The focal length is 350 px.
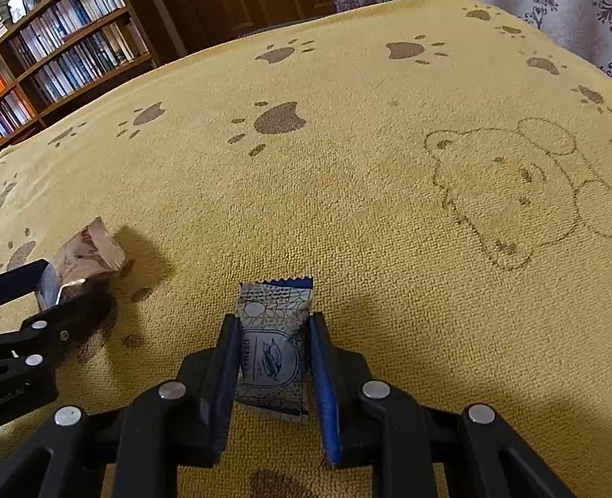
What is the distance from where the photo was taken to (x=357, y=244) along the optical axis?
15.5 centimetres

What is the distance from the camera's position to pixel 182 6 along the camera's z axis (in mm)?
1287

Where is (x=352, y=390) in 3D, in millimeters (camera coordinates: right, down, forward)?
(12, 35, 82)

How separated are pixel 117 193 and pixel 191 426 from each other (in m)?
0.219

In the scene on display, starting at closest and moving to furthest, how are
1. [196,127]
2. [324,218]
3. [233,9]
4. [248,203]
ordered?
1. [324,218]
2. [248,203]
3. [196,127]
4. [233,9]

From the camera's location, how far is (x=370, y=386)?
0.081 metres

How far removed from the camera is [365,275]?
0.144 meters

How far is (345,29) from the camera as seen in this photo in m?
0.327

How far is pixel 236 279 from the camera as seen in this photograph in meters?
0.159

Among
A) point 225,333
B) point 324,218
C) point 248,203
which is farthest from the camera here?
point 248,203

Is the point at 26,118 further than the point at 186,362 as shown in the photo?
Yes

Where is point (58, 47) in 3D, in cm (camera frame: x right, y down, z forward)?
(-118.1, -97.2, 115.7)

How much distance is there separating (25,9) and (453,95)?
6.306 ft

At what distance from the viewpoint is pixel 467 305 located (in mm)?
124

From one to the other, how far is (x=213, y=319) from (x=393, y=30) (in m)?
0.323

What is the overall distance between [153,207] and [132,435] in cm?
17.7

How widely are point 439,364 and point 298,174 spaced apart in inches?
4.96

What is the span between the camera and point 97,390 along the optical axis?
0.448 feet

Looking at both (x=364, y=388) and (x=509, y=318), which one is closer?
(x=364, y=388)

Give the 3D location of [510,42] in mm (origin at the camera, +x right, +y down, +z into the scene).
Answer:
(198, -188, 243)

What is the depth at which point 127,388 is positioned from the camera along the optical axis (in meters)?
0.135

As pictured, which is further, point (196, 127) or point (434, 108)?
point (196, 127)

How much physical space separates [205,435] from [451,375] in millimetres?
84
